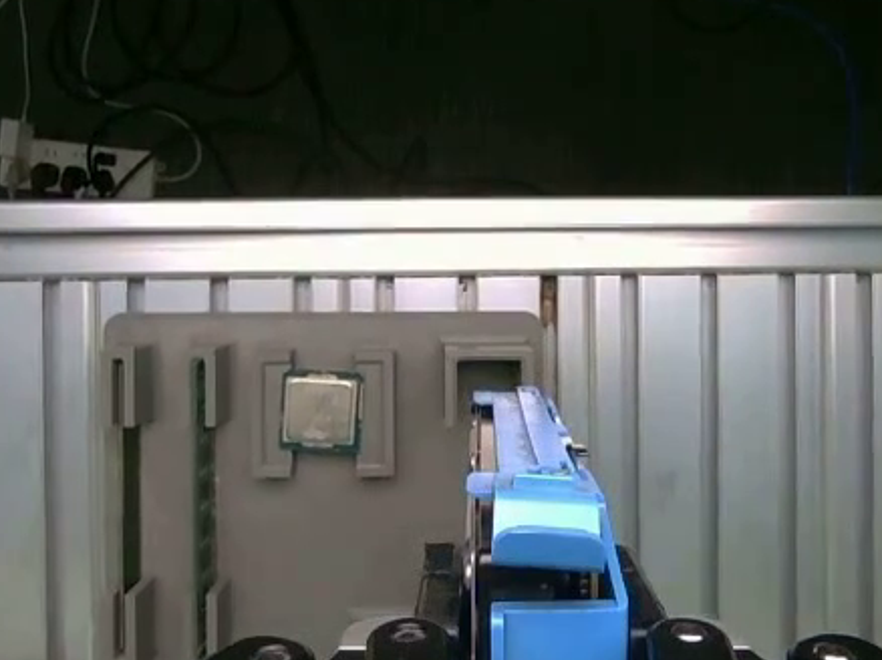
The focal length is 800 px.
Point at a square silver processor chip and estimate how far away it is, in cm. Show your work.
Position in the image: (323, 401)
Opposite edges: (320, 448), (323, 372)
Size in the image = √((323 − 320)² + (448 − 372)²) = 76 px
Real size ≈ 3.5 cm
Distance = focal length × real size ÷ size in the image = 800 × 3.5 ÷ 76 = 36.8 cm
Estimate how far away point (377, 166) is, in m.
1.209
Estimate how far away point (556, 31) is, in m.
1.222
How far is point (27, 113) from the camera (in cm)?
118.0
